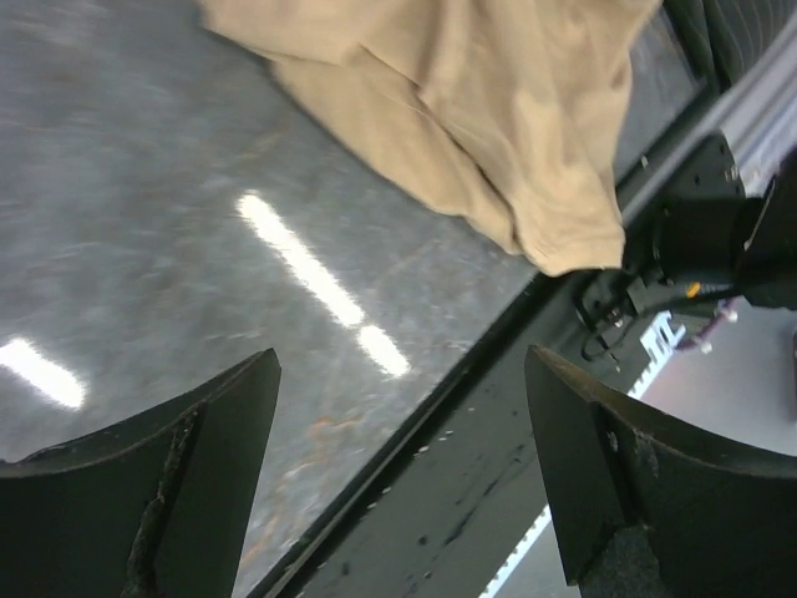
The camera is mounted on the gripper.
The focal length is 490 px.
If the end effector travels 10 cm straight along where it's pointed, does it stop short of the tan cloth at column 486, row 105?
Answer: yes
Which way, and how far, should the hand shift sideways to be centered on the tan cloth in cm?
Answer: right 4.5
